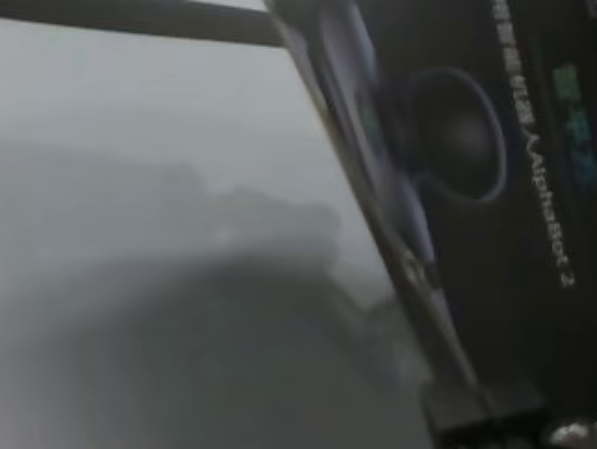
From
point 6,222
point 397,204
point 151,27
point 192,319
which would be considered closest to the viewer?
point 397,204

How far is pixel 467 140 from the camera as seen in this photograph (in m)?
0.231

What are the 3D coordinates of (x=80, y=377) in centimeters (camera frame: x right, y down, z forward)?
(-4.6, 3.2, 23.3)

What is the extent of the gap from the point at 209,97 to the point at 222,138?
0.014 m

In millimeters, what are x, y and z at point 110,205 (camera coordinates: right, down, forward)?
(-45, -4, 268)

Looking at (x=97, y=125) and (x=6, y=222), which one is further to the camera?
(x=97, y=125)

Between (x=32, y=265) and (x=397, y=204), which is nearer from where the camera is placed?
(x=397, y=204)

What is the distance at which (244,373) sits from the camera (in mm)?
279

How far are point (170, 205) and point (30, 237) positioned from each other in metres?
0.054

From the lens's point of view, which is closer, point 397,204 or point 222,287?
point 397,204

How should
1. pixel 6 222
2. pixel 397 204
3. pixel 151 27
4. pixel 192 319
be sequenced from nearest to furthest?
pixel 397 204 → pixel 6 222 → pixel 192 319 → pixel 151 27

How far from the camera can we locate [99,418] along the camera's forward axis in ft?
0.762

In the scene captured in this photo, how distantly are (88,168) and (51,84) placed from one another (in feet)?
0.077

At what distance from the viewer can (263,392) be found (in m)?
0.281

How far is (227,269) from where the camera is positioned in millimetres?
294

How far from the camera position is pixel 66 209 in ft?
0.834

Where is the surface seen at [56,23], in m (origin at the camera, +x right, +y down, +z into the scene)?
(-0.063, -0.052, 0.285)

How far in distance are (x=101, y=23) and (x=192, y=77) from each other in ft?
0.117

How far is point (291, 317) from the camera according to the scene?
308 mm

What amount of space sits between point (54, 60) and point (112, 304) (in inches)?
2.65

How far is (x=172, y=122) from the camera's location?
307 millimetres

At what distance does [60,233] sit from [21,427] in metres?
0.051

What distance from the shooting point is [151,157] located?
11.44 inches
